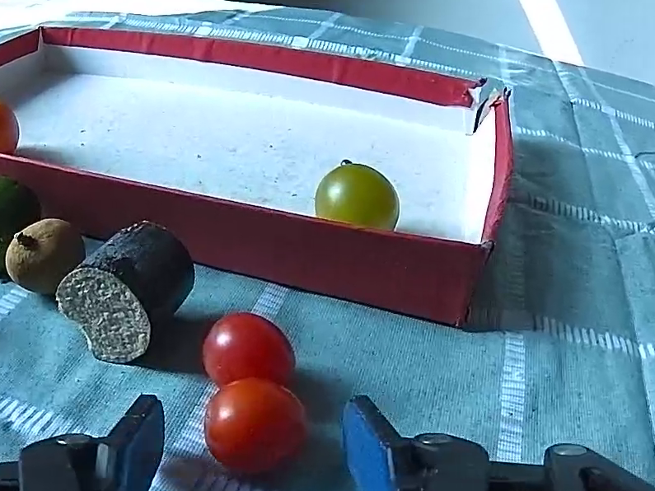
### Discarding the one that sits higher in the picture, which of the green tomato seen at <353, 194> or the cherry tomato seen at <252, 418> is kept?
The cherry tomato

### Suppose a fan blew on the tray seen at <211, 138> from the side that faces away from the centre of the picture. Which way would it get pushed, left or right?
Right

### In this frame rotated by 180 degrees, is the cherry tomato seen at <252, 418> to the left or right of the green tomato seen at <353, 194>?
Right

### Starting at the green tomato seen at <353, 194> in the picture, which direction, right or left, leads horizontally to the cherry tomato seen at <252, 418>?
Left

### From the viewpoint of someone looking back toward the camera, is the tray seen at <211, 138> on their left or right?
Right

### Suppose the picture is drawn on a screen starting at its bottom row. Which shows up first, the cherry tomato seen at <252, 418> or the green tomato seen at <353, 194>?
The cherry tomato

